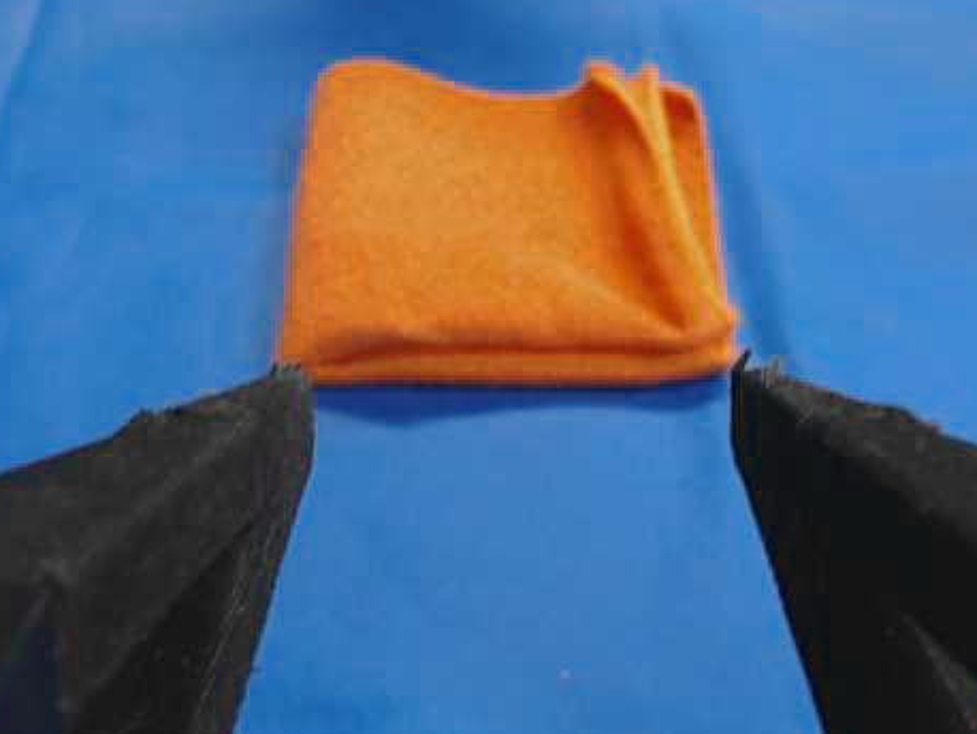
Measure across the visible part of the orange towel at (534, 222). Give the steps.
Physical size ≈ 14.3 cm
Edges: (293, 222), (717, 222)
Apparent size = 717 − 293 = 424 px
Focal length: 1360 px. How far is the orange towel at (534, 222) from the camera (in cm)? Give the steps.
Depth = focal length × physical size / apparent size = 1360 × 14.3 / 424 = 45.9 cm
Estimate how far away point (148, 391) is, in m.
0.41
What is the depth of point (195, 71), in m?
0.55
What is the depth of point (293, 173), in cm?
49.3
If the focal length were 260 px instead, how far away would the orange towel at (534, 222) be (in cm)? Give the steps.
Depth = focal length × physical size / apparent size = 260 × 14.3 / 424 = 8.8 cm
